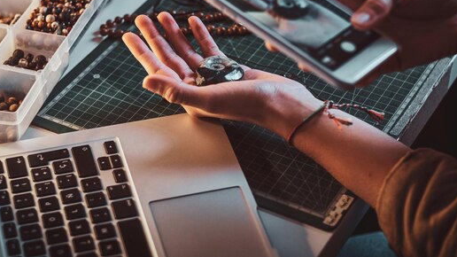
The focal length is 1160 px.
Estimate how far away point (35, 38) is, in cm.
84.8
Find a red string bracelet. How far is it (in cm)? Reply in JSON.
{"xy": [334, 117], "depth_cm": 77.8}
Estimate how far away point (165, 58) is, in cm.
82.2
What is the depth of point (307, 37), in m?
0.74
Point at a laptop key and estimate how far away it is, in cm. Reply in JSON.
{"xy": [47, 157], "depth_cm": 75.9}
